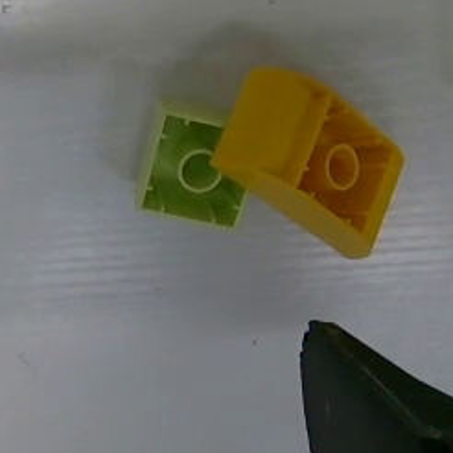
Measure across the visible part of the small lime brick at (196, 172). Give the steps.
True size: about 3.1 cm
Edges: (187, 217), (208, 115)
Apparent size = sqrt((208 - 187)^2 + (217 - 115)^2) = 104 px
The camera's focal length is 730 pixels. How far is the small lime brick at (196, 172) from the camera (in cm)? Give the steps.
Depth = focal length * true size / apparent size = 730 * 3.1 / 104 = 21.8 cm
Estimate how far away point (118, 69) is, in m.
0.22
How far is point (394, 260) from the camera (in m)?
0.25
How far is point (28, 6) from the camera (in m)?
0.21
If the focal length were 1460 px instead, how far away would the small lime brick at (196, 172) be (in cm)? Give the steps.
Depth = focal length * true size / apparent size = 1460 * 3.1 / 104 = 43.5 cm
